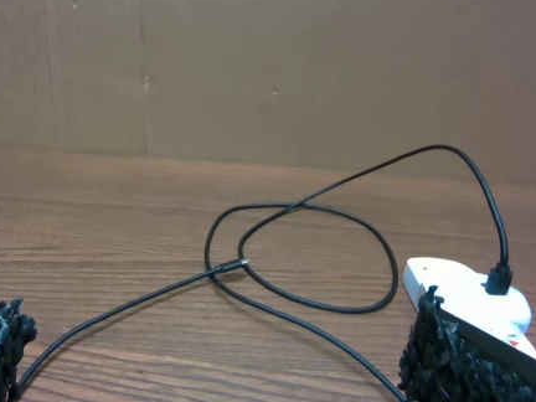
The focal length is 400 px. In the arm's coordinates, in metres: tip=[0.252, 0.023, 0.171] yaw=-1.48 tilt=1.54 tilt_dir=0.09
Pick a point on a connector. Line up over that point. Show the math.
Connector: pixel (499, 278)
Spot straight below the gripper: below the image
Error right in the image ≈ 0.203 m
Error up in the image ≈ 0.154 m
Image right, in the arm's axes = (cos(yaw), sin(yaw)) = (cos(-1.48), sin(-1.48)) = (0.091, -0.996)
Image up, in the arm's axes = (-sin(yaw), cos(yaw)) = (0.996, 0.091)
Move = error right · image right + error up · image up = 0.203 · (0.091, -0.996) + 0.154 · (0.996, 0.091) = (0.172, -0.188) m
Goal = tip + move = (0.252, 0.023) + (0.172, -0.188) = (0.424, -0.165) m
Length of the move = √(0.172² + (-0.188)²) = 0.255 m
Lined up already (within 0.02 m)? 0.255 ≥ 0.02, so no
